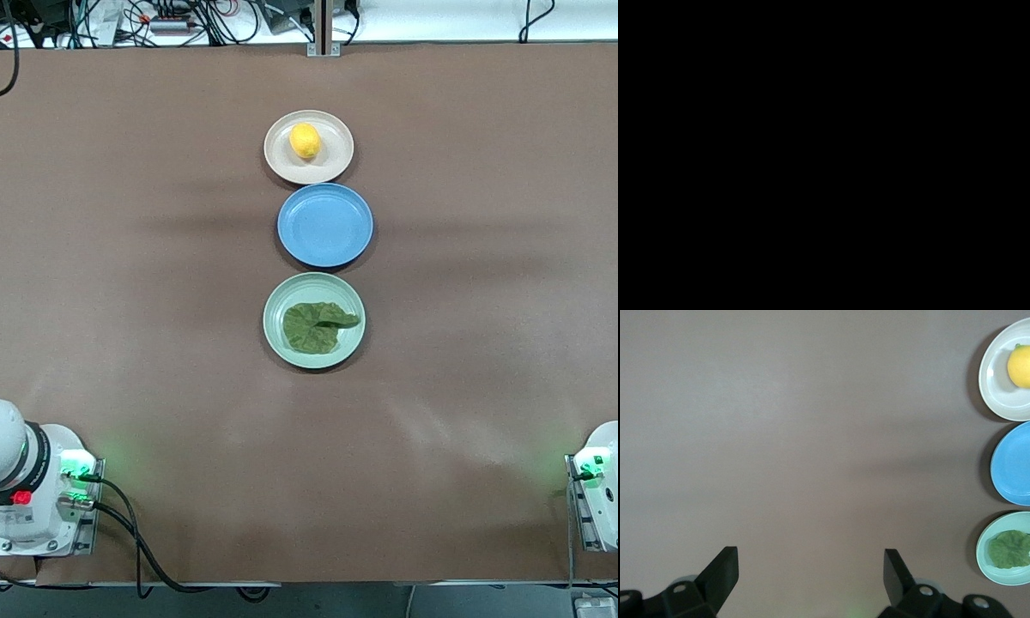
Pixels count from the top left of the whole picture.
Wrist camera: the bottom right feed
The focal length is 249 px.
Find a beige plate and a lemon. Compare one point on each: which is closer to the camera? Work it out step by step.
Beige plate: at (996, 382), depth ~ 51.8 cm
Lemon: at (1020, 366), depth ~ 47.1 cm
Compare the depths: 47.1 < 51.8
Closer to the camera: lemon
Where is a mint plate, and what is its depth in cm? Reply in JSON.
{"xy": [985, 558], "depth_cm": 60.8}
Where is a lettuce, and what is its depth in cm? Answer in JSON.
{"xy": [1009, 549], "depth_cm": 60.1}
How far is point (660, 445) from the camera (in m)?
0.56
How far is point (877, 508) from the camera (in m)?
0.59
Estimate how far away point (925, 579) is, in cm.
63.5
